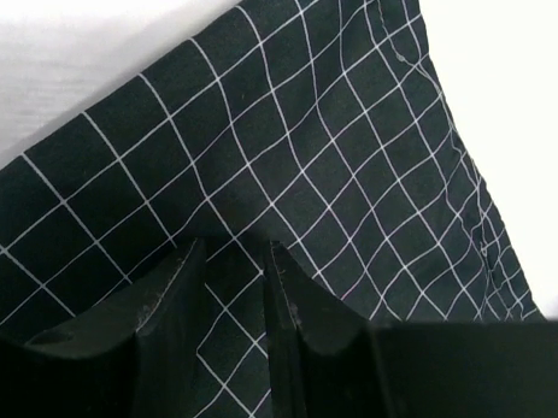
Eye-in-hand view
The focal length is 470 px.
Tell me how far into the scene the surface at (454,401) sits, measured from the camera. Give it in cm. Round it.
3 cm
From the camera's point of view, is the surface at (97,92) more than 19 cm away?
nope
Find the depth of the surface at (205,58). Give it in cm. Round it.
13 cm
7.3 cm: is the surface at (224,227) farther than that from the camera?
yep
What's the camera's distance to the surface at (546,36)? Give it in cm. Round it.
24 cm
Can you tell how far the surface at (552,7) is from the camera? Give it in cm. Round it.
24 cm
